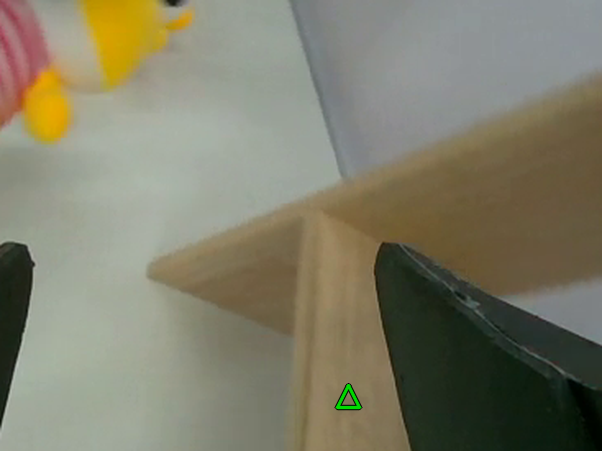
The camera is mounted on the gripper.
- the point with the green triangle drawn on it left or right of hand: right
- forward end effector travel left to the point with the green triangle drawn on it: 2.5 inches
